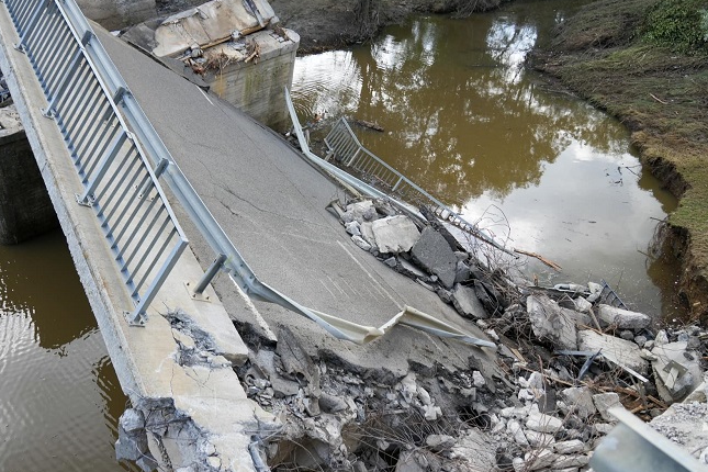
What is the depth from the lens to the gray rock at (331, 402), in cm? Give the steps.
Edge pixels: (318, 401), (348, 408)
Actual size across the view ≈ 24.8 cm
Size in the image = sqrt((348 - 318)^2 + (408 - 401)^2) = 31 px
Focal length ≈ 580 px
Distance from the camera = focal length * actual size / size in the image = 580 * 24.8 / 31 = 464.0 cm
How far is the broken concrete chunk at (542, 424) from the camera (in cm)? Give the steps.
Edge pixels: (525, 421), (563, 428)
Actual size across the view ≈ 37.9 cm
Size in the image = sqrt((563 - 525)^2 + (428 - 421)^2) = 39 px
Distance from the camera = focal length * actual size / size in the image = 580 * 37.9 / 39 = 563.6 cm
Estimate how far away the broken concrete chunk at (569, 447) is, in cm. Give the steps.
Edge pixels: (554, 449), (585, 445)
Actual size across the view ≈ 29.0 cm
Size in the image = sqrt((585 - 554)^2 + (449 - 445)^2) = 31 px
Distance from the camera = focal length * actual size / size in the image = 580 * 29.0 / 31 = 542.6 cm
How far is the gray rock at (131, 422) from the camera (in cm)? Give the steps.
Edge pixels: (118, 421), (144, 421)
Actual size across the view ≈ 17.0 cm
Size in the image = 144 - 118 = 26 px
Distance from the camera = focal length * actual size / size in the image = 580 * 17.0 / 26 = 379.2 cm
